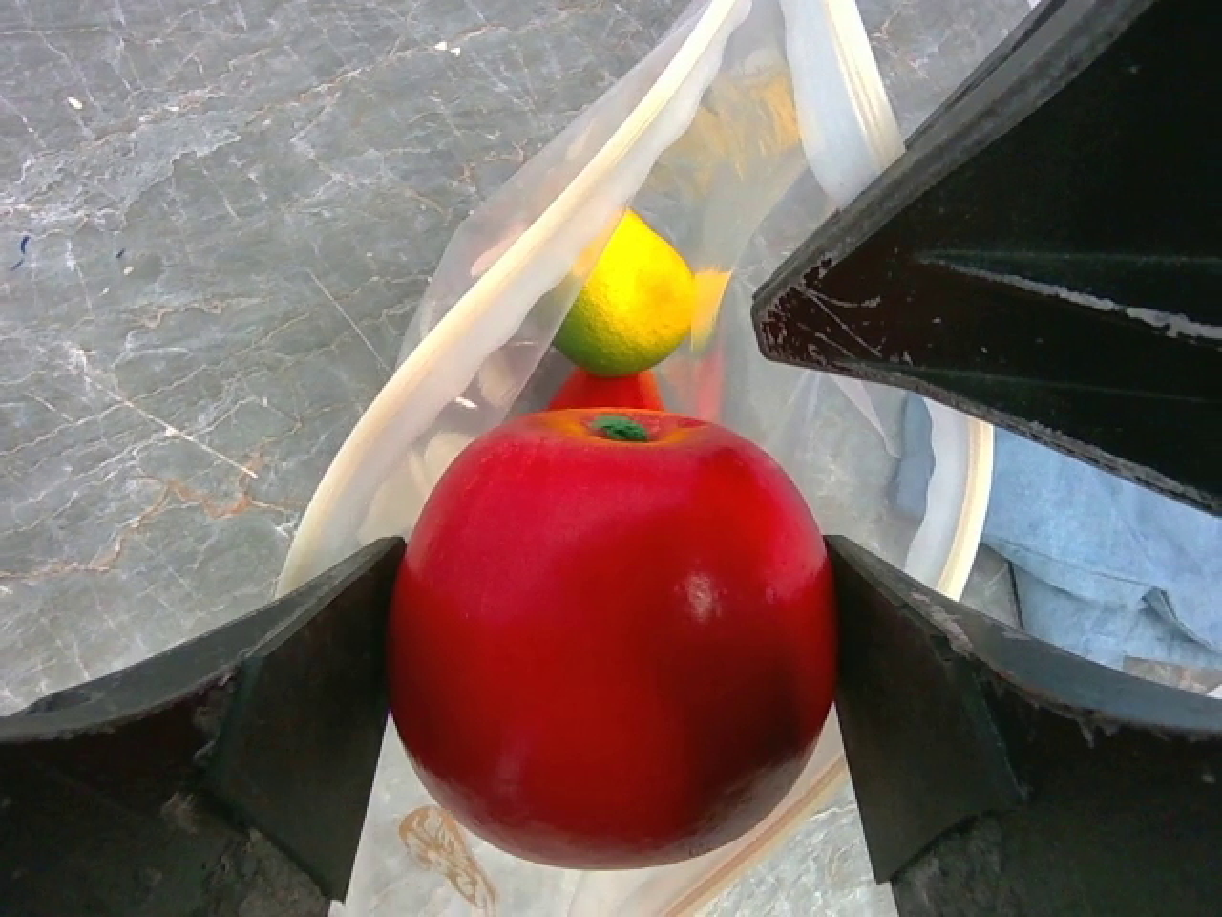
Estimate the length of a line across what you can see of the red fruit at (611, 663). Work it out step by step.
Real size: about 7.0 cm
Edge pixels: (611, 415), (611, 868)
Apparent size = 868 - 415 = 453 px
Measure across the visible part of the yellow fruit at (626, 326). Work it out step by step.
Real size: about 5.5 cm
Edge pixels: (600, 375), (670, 246)
Apparent size = sqrt((670 - 600)^2 + (375 - 246)^2) = 147 px
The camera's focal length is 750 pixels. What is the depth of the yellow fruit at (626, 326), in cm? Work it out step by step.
Depth = focal length * real size / apparent size = 750 * 5.5 / 147 = 28.1 cm
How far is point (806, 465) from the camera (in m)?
0.40
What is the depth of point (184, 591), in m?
0.28
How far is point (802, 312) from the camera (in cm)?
12.2
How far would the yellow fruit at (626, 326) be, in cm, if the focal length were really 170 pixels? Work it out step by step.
Depth = focal length * real size / apparent size = 170 * 5.5 / 147 = 6.4 cm
